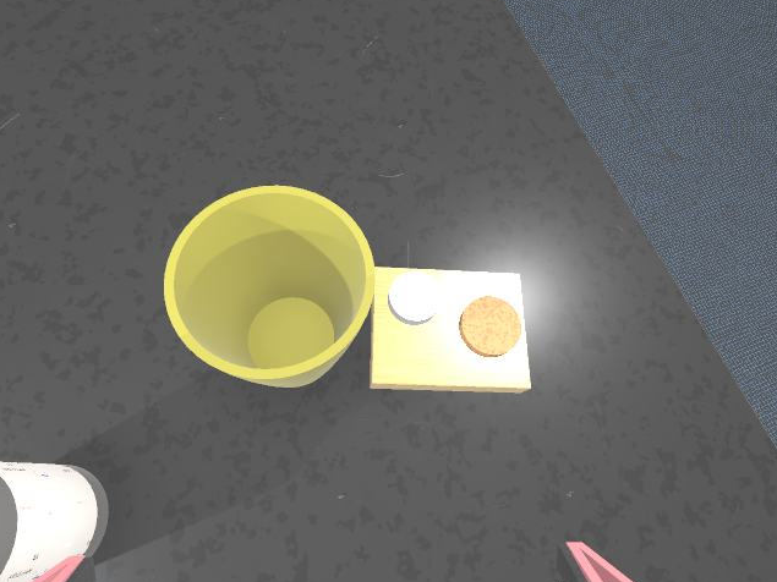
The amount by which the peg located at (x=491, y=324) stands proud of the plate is 0.008 meters.
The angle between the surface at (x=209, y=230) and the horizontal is 85 degrees.
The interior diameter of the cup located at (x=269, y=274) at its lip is 0.084 meters.
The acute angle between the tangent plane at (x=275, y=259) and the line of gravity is 8 degrees.
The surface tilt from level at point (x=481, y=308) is 0 degrees.
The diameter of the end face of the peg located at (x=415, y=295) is 0.033 meters.
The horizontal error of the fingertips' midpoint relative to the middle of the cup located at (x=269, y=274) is 0.104 meters.
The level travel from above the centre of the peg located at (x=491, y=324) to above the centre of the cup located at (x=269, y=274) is 0.127 meters.
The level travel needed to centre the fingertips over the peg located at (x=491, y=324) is 0.143 meters.
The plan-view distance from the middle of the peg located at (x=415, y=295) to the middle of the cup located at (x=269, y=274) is 0.082 meters.
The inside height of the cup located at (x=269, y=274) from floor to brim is 0.110 meters.
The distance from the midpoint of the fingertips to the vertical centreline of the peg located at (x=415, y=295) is 0.132 meters.
